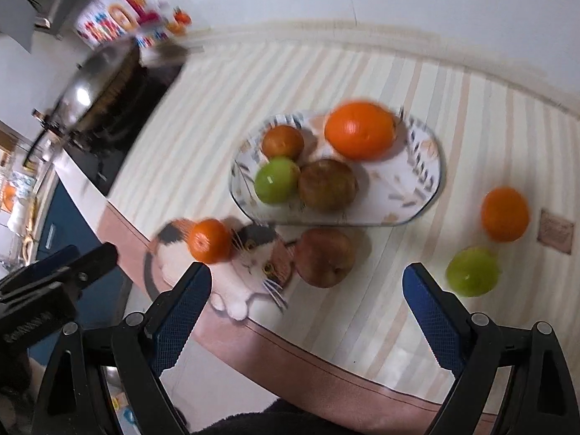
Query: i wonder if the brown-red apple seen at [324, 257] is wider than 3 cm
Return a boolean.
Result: True
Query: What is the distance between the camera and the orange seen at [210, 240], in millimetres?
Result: 310 mm
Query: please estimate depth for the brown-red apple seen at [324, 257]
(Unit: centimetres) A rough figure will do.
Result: 25 cm
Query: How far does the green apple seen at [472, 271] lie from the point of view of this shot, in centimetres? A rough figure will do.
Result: 21 cm
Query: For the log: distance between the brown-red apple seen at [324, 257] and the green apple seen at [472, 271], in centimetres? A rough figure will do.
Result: 15 cm
